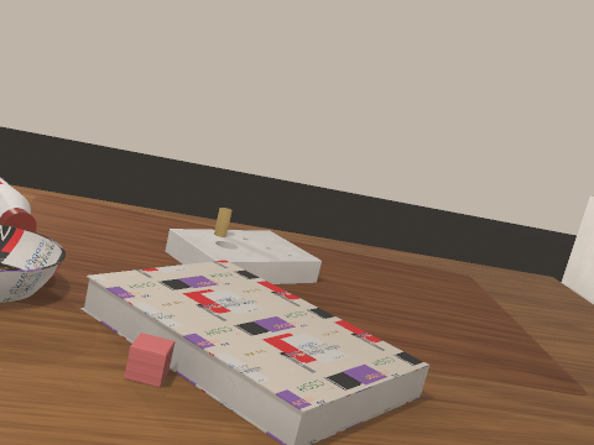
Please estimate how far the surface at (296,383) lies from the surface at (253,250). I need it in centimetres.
29.7cm
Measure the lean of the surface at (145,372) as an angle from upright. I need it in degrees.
0 deg
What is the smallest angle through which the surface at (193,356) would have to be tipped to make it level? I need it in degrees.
90 deg
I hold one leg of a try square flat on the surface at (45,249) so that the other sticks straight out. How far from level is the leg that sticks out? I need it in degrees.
24 deg
